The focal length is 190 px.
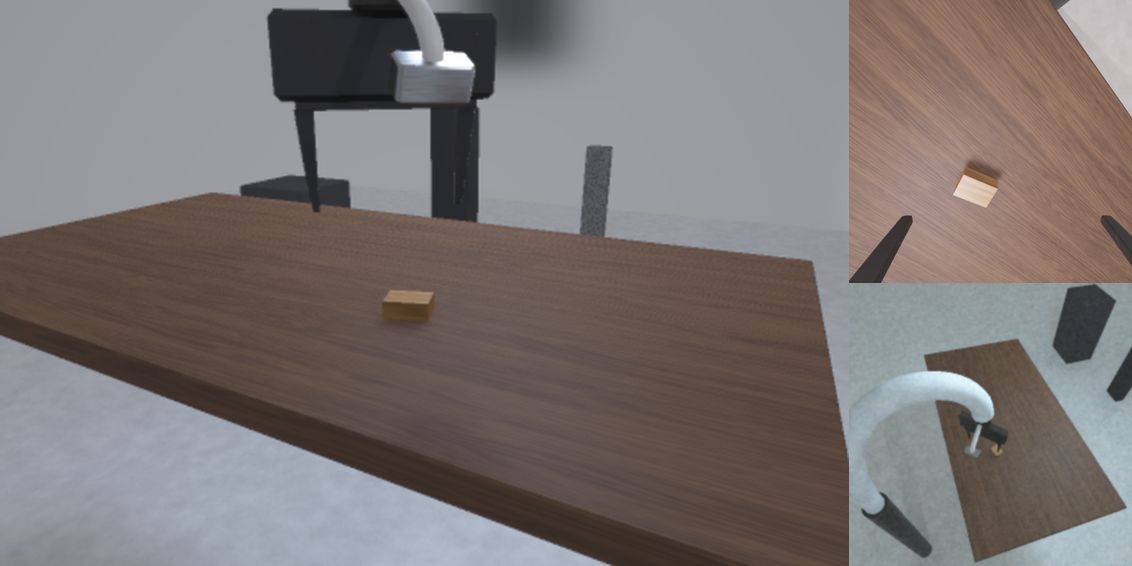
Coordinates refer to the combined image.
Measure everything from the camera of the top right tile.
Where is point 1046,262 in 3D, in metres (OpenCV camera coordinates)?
(0.091, 0.193, 0.302)

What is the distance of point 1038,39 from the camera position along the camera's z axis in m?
0.18

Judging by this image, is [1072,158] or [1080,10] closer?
[1072,158]

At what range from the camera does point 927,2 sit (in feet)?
0.56

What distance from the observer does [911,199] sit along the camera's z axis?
0.25 meters

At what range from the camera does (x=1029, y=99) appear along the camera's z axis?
20.2cm

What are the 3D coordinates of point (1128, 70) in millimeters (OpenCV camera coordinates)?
(739, -383, 982)

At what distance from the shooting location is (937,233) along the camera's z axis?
0.910 ft

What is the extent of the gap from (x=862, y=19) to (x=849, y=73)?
0.174ft

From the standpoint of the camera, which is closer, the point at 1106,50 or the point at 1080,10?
the point at 1080,10

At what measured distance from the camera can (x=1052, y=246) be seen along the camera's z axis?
289mm

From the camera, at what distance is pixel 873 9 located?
6.77 inches

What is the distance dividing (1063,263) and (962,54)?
33.8cm

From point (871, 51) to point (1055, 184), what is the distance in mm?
252

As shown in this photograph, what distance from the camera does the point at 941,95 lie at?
0.20 meters

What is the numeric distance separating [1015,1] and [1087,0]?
981 millimetres

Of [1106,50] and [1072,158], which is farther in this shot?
[1106,50]
